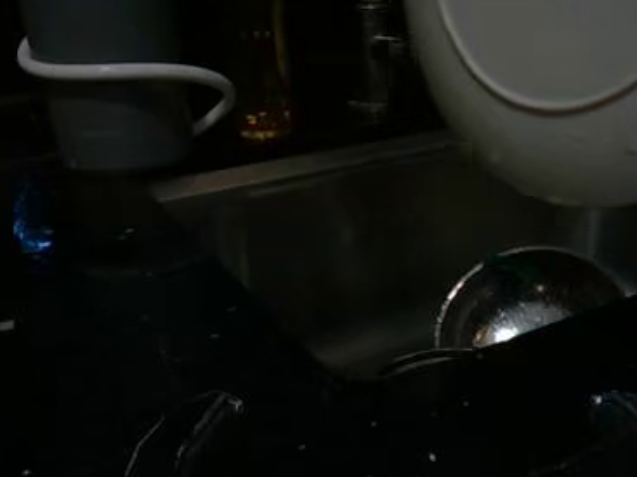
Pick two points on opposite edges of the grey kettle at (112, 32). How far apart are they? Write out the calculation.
Real size: about 12.1 cm
Edge pixels: (21, 67), (174, 9)
Size in the image = sqrt((174 - 21)^2 + (67 - 9)^2) = 164 px
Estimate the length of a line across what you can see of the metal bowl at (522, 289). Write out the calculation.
Real size: about 14.7 cm
Edge pixels: (436, 321), (596, 263)
Size in the image = sqrt((596 - 436)^2 + (321 - 263)^2) = 170 px
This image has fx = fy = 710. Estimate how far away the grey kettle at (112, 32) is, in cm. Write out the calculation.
Distance from the camera = focal length * real size / size in the image = 710 * 12.1 / 164 = 52.4 cm
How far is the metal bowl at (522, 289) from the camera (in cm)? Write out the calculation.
Distance from the camera = focal length * real size / size in the image = 710 * 14.7 / 170 = 61.4 cm
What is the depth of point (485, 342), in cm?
61.8
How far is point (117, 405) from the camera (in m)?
0.241
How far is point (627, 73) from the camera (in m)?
0.282
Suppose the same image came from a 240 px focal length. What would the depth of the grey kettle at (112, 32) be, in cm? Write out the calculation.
Distance from the camera = focal length * real size / size in the image = 240 * 12.1 / 164 = 17.7 cm
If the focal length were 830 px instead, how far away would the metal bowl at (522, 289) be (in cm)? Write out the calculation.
Distance from the camera = focal length * real size / size in the image = 830 * 14.7 / 170 = 71.8 cm
